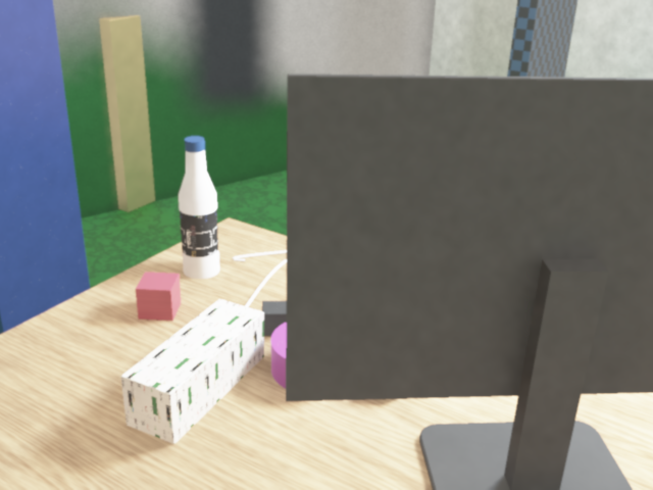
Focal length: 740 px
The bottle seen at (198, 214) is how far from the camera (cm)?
117.1
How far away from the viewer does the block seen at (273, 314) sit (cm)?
105.8
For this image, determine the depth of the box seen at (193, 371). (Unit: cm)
87.2
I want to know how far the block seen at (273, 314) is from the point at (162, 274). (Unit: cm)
19.4
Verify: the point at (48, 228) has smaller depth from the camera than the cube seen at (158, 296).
No.
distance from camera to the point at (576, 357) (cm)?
72.5
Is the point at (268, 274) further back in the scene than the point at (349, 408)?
Yes.
